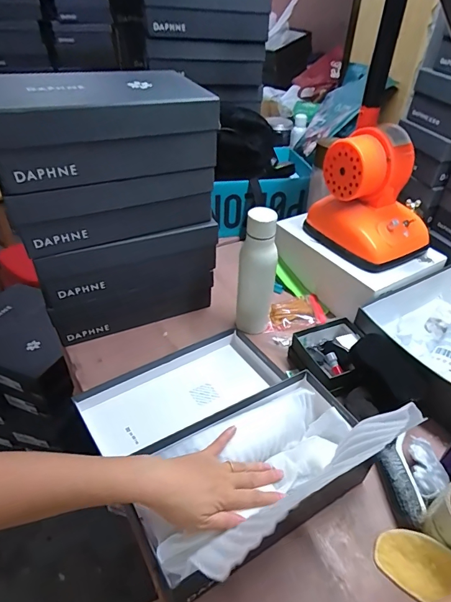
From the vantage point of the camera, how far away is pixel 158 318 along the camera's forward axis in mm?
781

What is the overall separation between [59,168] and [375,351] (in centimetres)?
52.4

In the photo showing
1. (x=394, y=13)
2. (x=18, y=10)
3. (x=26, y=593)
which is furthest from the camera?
(x=18, y=10)

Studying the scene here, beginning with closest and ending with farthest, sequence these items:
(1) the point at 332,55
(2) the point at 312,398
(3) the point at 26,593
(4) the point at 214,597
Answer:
(4) the point at 214,597
(2) the point at 312,398
(3) the point at 26,593
(1) the point at 332,55

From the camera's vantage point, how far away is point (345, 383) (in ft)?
2.083

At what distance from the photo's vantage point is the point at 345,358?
644mm

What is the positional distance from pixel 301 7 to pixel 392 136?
62.97 inches

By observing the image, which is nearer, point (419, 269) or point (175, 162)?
point (175, 162)

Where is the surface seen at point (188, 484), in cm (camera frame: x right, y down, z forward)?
(-3.7, 19.1, 38.2)

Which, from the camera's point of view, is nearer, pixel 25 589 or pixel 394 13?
pixel 394 13

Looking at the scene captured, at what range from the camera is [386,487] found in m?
0.518

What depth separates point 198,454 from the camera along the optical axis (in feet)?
1.443

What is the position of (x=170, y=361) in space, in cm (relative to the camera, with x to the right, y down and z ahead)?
(-9.1, 11.0, 66.8)

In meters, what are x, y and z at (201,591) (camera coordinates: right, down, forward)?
(-0.026, 0.326, 0.399)

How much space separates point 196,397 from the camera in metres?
0.634

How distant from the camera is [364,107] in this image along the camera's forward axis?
0.750 meters

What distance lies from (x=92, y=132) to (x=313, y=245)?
467mm

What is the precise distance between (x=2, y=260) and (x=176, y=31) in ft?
2.698

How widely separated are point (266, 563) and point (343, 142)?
68.9 cm

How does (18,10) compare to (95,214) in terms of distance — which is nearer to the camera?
(95,214)

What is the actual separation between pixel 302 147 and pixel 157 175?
2.309 feet

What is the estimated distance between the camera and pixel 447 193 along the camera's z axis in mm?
869

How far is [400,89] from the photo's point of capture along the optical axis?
1083 millimetres
